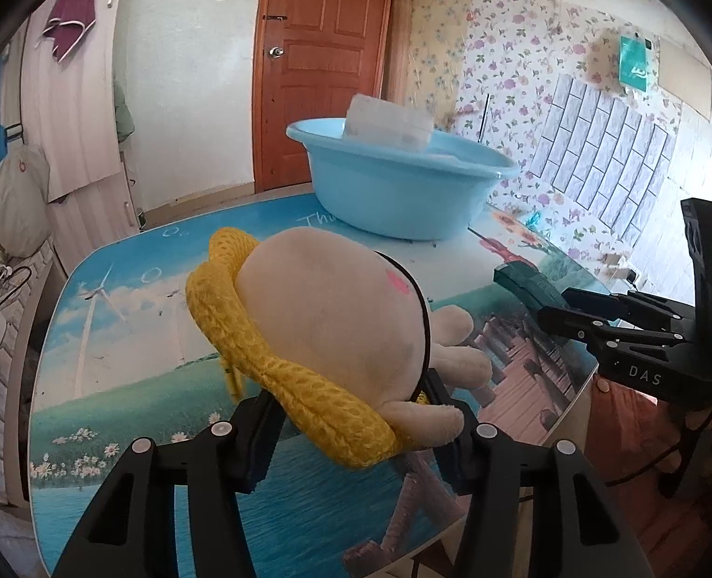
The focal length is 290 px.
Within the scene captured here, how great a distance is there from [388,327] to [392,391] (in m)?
0.02

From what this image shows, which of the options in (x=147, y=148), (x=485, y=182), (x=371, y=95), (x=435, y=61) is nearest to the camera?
(x=485, y=182)

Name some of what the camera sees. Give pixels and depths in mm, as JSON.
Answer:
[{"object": "green packet", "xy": [528, 281], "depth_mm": 196}, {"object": "printed table", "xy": [131, 314], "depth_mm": 169}, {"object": "cream plush toy", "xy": [332, 323], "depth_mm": 82}]

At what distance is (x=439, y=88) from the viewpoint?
1.38 meters

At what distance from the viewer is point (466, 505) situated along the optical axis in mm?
98

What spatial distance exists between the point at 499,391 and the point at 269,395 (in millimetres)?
133

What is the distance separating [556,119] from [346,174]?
139.4 centimetres

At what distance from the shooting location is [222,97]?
114.4 centimetres

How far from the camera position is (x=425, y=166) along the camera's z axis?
18.4 cm

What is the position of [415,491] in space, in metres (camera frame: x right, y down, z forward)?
(0.028, 0.093, 0.105)

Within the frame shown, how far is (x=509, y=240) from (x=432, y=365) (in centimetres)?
26.6

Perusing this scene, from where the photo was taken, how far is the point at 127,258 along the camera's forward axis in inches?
8.83

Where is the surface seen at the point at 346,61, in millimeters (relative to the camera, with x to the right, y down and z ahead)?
(-53, -1435, 1381)

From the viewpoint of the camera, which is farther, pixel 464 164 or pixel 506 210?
pixel 506 210

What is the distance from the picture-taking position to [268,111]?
53.35 inches

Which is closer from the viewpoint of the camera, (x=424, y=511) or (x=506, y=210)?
(x=424, y=511)

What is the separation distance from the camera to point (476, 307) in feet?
0.69

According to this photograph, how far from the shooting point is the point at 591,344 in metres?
0.13
